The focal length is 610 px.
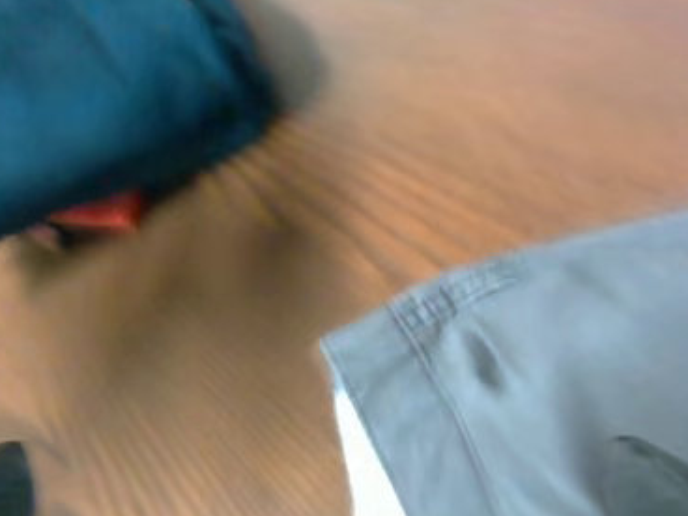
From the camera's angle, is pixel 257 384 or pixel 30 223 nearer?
pixel 257 384

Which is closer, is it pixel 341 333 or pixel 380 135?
pixel 341 333

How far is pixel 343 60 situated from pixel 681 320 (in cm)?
29.0

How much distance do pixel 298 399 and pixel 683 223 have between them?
18.2 cm

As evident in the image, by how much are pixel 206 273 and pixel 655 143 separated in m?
0.25

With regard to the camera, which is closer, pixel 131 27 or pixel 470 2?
pixel 131 27

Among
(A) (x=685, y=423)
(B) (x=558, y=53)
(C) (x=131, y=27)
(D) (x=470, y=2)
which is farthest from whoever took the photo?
(D) (x=470, y=2)

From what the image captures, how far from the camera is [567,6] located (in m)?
0.36

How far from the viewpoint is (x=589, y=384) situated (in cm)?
23.0

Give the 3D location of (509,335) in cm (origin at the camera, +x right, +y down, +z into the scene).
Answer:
(6.8, 3.2, 25.5)

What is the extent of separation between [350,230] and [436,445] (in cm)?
13.3

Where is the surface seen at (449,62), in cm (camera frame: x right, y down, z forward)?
(6.4, -12.0, 37.9)

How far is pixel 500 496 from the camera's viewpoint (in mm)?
222

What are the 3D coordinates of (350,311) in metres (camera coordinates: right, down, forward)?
(0.003, 0.027, 0.303)

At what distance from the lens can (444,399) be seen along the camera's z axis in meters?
0.25

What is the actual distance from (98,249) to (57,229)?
39 millimetres

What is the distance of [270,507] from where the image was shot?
0.854 ft

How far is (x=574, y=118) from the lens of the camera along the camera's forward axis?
1.012 feet

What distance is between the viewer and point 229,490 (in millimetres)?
274

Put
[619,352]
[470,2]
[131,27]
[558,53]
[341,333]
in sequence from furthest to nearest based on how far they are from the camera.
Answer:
[470,2] > [131,27] > [558,53] > [341,333] > [619,352]

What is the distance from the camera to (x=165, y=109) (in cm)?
37.2

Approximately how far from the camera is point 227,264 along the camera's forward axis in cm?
36.5

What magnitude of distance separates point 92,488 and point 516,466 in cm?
21.9
